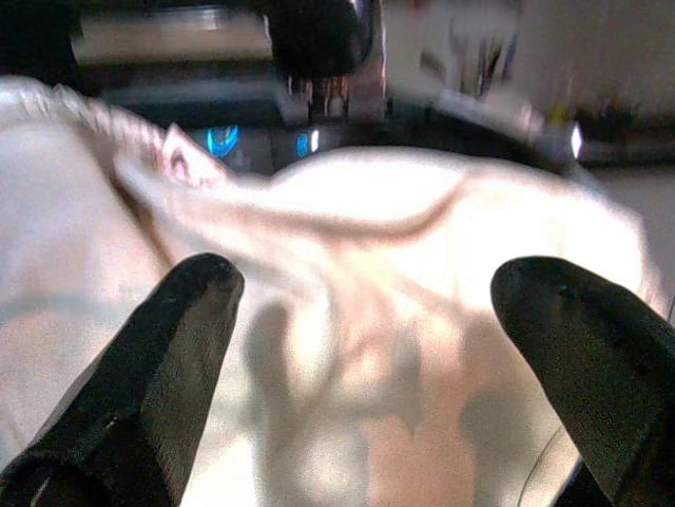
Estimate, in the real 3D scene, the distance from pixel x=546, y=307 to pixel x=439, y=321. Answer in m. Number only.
0.067
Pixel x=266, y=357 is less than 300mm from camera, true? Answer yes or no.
yes
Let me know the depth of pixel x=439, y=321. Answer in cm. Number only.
15.3
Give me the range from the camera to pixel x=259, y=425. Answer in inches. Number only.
5.0
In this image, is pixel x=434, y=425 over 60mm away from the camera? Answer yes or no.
yes
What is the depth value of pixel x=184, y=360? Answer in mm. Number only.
73
